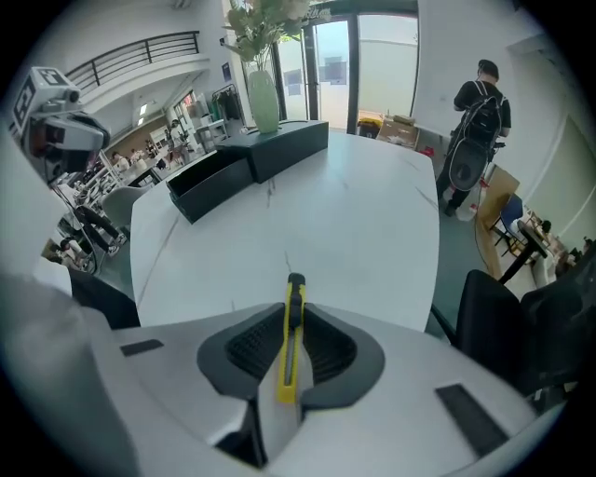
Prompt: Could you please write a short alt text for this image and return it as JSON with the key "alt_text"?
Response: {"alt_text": "Fisheye view of a gripper holding a yellow utility knife in front of a white table, with a vase of flowers and a person wearing a backpack in the background"}

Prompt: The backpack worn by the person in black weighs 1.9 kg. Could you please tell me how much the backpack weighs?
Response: The backpack weighs 1.9 kg.

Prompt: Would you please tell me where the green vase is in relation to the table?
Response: The green vase is at the far end of the white table, next to the black box-like container.

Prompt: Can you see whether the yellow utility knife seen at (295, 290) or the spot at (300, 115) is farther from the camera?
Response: spot at (300, 115)

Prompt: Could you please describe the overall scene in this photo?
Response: A gripper holds a yellow and black utility knife in front of a large white table in a bright, busy indoor space. A black box-like container and a green vase of flowers stand at the far end of the table. Beyond it are glass doors, a person dressed in black with a backpack, and a railing on an upper level.

